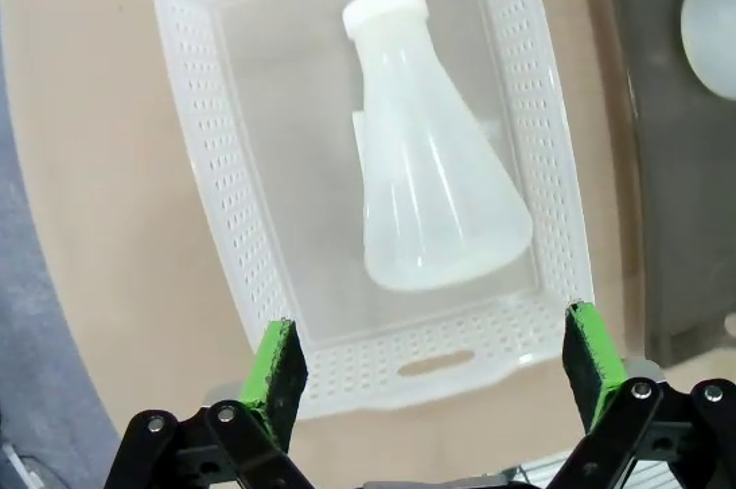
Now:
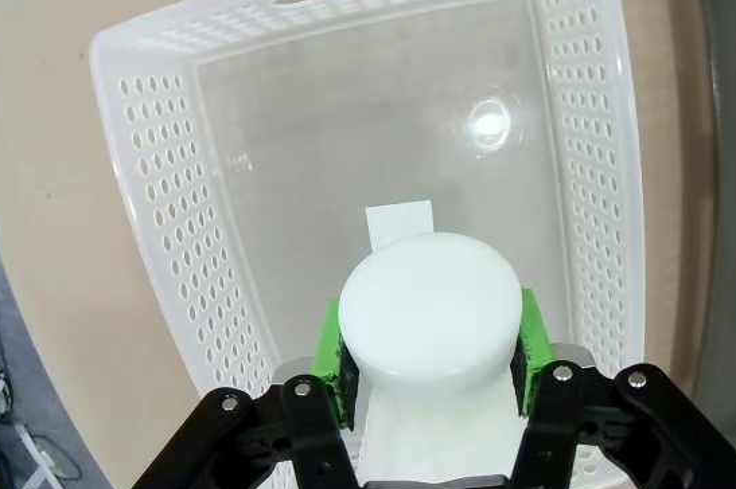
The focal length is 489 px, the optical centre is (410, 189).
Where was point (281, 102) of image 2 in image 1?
[285, 34]
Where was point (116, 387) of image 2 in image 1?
[128, 307]
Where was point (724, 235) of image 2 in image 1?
[648, 134]
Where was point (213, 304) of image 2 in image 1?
[229, 188]
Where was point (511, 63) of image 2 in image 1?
[458, 0]
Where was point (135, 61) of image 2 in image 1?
out of view
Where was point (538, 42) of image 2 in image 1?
out of view
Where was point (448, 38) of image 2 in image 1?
out of view
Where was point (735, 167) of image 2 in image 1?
[648, 76]
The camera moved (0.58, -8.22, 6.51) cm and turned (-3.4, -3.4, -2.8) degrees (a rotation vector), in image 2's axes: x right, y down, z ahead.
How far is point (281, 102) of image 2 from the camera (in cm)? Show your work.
In image 1: (285, 34)
Lens distortion: too large to triangulate
Estimated depth ≈ 24.6 cm
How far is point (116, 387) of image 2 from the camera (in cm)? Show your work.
In image 1: (128, 307)
Lens distortion: too large to triangulate
Estimated depth ≈ 29.3 cm
